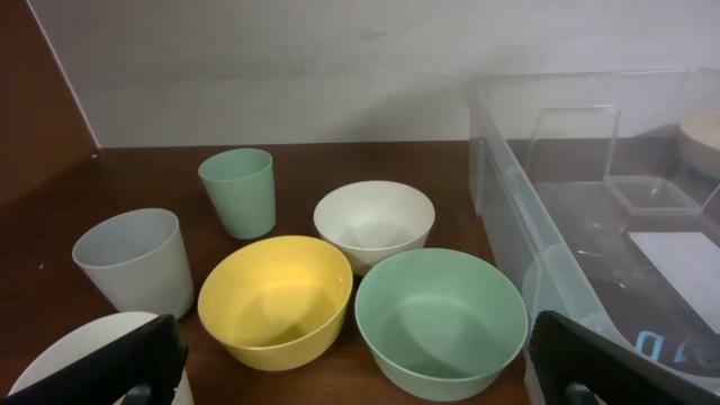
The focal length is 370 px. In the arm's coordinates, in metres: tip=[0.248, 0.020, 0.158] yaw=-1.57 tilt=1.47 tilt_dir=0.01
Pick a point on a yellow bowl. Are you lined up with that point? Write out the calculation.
Yellow bowl: at (276, 288)
Where the gripper would land, going straight down: below the picture
Gap right in the picture ≈ -0.081 m
Gap up in the picture ≈ 0.165 m
Picture right, in the arm's axes = (cos(yaw), sin(yaw)) = (cos(-1.57), sin(-1.57)) = (0.001, -1.000)
Picture up, in the arm's axes = (-sin(yaw), cos(yaw)) = (1.000, 0.001)
Move = gap right * picture right + gap up * picture up = -0.081 * (0.001, -1.000) + 0.165 * (1.000, 0.001) = (0.165, 0.081) m
Goal = tip + move = (0.248, 0.020) + (0.165, 0.081) = (0.413, 0.101) m
Distance to move = sqrt(0.165^2 + 0.081^2) = 0.184 m
Lined up (within 0.02 m)? 0.184 >= 0.02, so no
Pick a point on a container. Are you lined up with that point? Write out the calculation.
Container: at (441, 315)
Where the gripper would land, going straight down: below the picture
Gap right in the picture ≈ 0.058 m
Gap up in the picture ≈ 0.147 m
Picture right, in the arm's axes = (cos(yaw), sin(yaw)) = (cos(-1.57), sin(-1.57)) = (0.001, -1.000)
Picture up, in the arm's axes = (-sin(yaw), cos(yaw)) = (1.000, 0.001)
Move = gap right * picture right + gap up * picture up = 0.058 * (0.001, -1.000) + 0.147 * (1.000, 0.001) = (0.147, -0.058) m
Goal = tip + move = (0.248, 0.020) + (0.147, -0.058) = (0.395, -0.038) m
Distance to move = sqrt(0.147^2 + (-0.058)^2) = 0.158 m
Lined up (within 0.02 m)? 0.158 >= 0.02, so no
